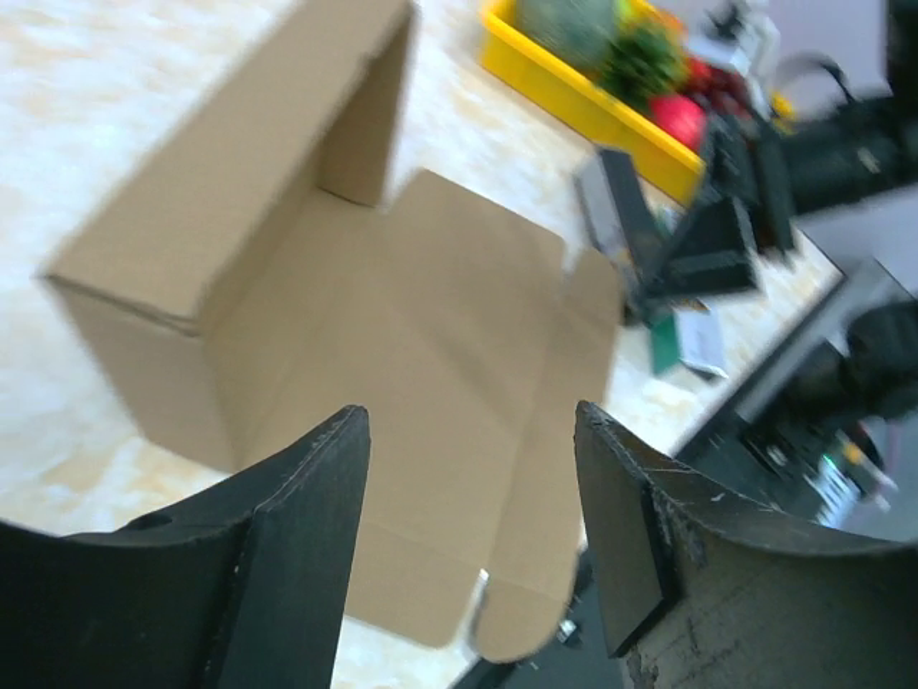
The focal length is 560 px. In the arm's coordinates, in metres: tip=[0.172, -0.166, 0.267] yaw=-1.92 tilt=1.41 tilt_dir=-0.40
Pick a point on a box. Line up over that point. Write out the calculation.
Box: pixel (244, 294)
Where the gripper would land: (344, 565)
Offset right in the picture ≈ -0.097 m
Offset up in the picture ≈ 0.185 m
Picture right, in the arm's axes = (cos(yaw), sin(yaw)) = (cos(-1.92), sin(-1.92)) = (-0.342, -0.940)
Picture up, in the arm's axes = (-sin(yaw), cos(yaw)) = (0.940, -0.342)
Move = offset right · picture right + offset up · picture up = -0.097 · (-0.342, -0.940) + 0.185 · (0.940, -0.342) = (0.207, 0.028) m
Target = tip + move = (0.172, -0.166) + (0.207, 0.028) = (0.379, -0.138) m
Distance to move = √(0.207² + 0.028²) = 0.209 m
Lined up to begin with (within 0.02 m)? 0.209 ≥ 0.02, so no
